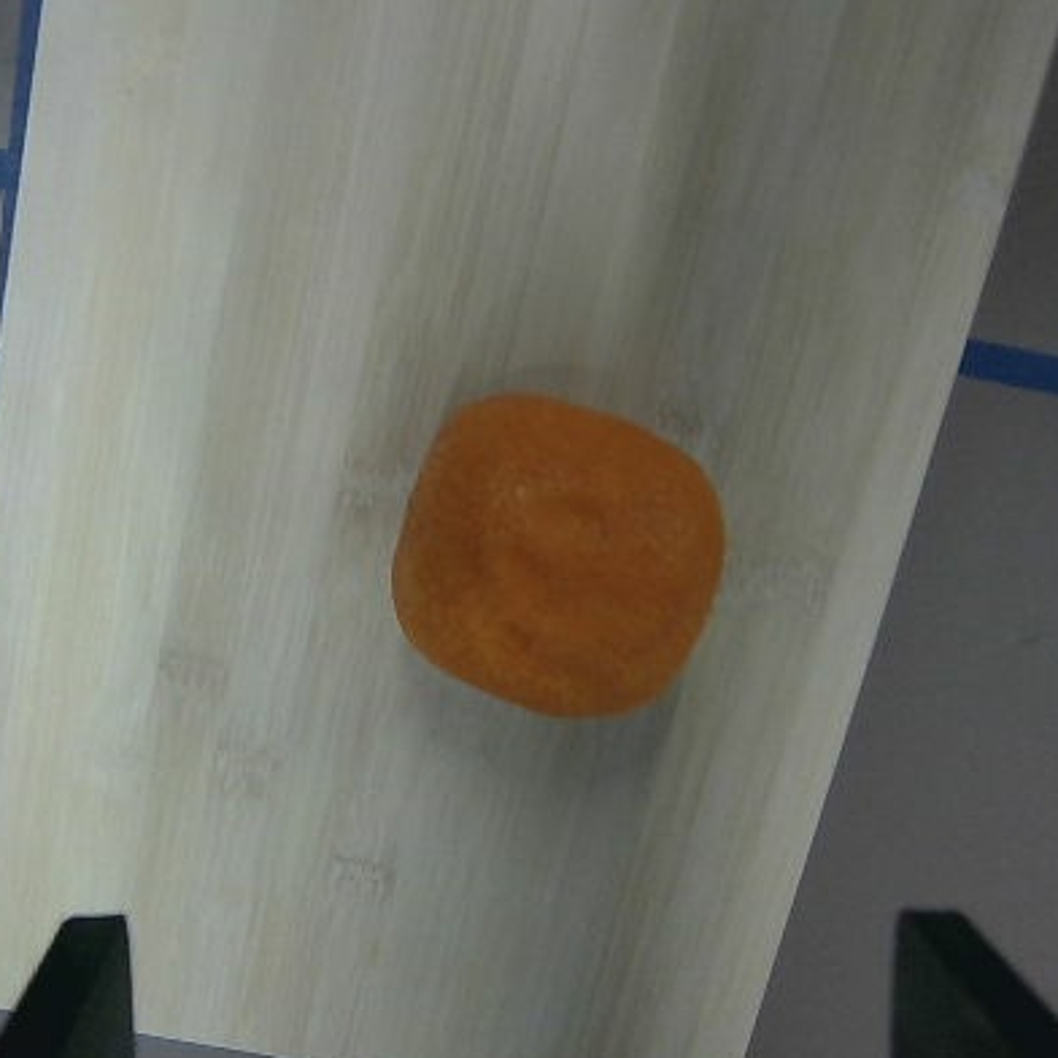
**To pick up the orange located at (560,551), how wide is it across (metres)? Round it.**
roughly 0.07 metres

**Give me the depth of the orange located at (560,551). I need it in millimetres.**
roughly 262 millimetres

